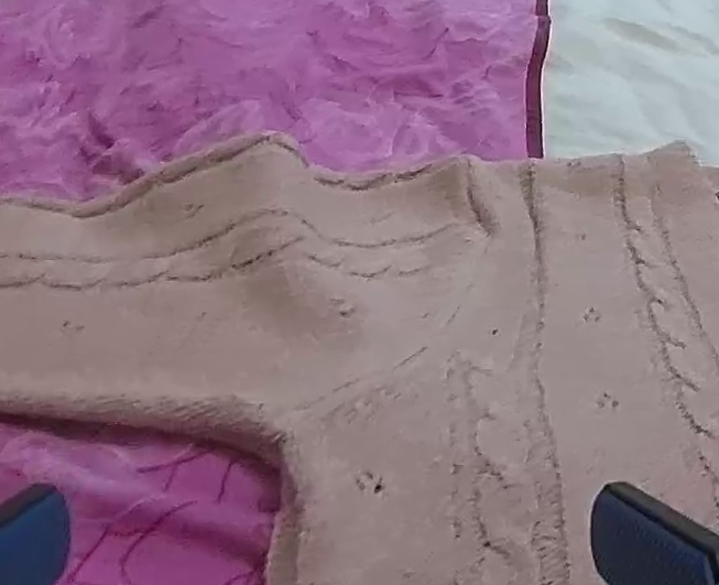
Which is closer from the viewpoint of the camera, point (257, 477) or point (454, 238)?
point (257, 477)

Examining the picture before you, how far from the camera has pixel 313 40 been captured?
48.0cm

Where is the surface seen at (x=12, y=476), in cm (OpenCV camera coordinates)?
(-10.2, 5.4, 22.1)

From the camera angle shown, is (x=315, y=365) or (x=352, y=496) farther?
(x=315, y=365)

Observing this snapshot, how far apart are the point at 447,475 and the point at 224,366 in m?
0.080

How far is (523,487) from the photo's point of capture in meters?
0.234

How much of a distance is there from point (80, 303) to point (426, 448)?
0.448ft

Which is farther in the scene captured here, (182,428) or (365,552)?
(182,428)

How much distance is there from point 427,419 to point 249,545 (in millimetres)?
71

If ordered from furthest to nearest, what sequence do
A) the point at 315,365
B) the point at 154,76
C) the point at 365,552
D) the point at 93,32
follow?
the point at 93,32, the point at 154,76, the point at 315,365, the point at 365,552

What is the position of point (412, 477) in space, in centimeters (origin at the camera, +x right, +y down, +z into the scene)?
(1.6, 5.4, 23.4)

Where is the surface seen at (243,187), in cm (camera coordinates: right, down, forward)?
(-4.6, -4.2, 32.5)

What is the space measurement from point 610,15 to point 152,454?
46.8 centimetres

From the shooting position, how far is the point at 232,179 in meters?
0.330

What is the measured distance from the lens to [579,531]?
21.9cm

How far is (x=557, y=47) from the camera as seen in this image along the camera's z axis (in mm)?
497

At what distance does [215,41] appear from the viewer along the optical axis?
1.503 feet

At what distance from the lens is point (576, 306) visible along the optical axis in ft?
1.027

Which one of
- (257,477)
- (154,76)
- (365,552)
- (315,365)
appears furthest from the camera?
(154,76)

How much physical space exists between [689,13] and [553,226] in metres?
0.339

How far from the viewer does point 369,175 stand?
1.258 feet

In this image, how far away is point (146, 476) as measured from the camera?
0.230 meters
